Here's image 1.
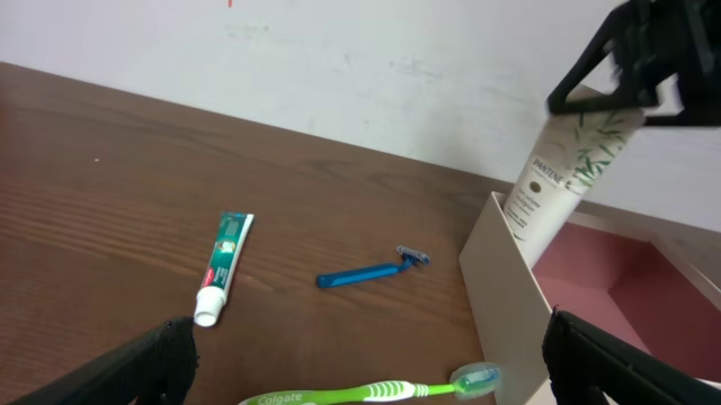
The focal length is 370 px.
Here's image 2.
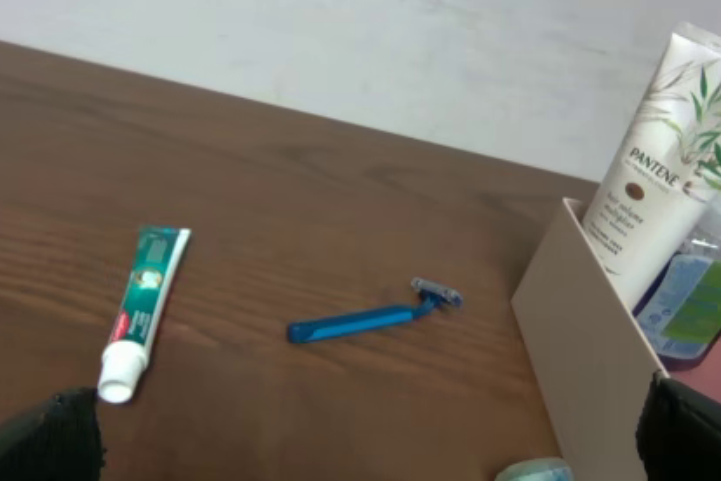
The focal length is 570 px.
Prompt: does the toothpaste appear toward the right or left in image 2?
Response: left

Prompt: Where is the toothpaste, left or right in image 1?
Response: left

